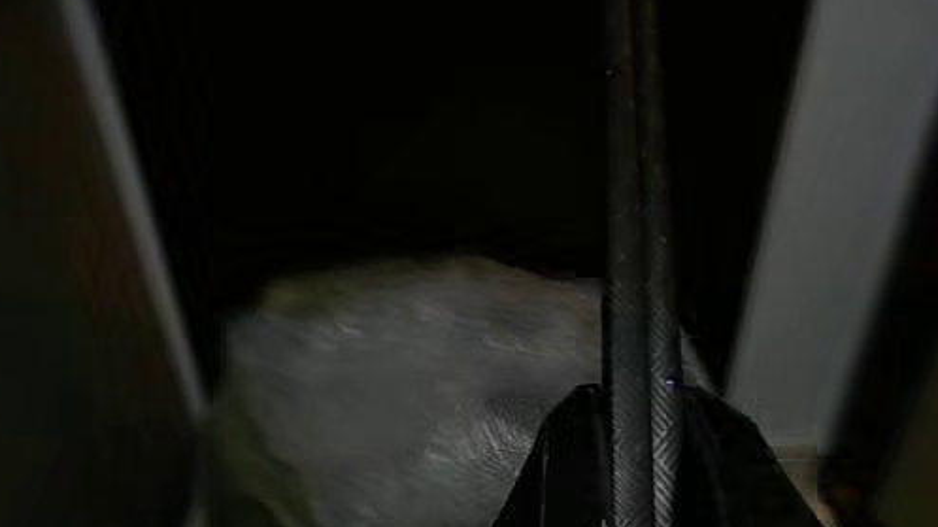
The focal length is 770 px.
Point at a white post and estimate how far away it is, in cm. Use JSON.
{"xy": [848, 138], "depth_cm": 87.4}
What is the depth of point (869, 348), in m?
0.993
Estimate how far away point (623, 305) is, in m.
0.098
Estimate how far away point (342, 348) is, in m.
0.705
